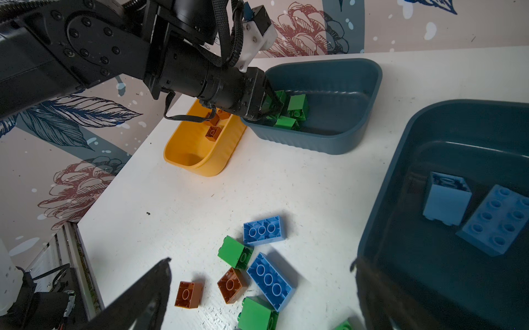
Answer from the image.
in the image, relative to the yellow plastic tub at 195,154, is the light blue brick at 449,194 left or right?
right
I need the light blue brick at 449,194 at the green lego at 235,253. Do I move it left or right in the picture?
left
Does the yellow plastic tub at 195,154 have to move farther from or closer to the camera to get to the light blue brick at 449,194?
closer
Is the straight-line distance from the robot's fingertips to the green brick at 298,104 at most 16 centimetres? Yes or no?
No.
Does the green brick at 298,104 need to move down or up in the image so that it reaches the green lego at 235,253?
down
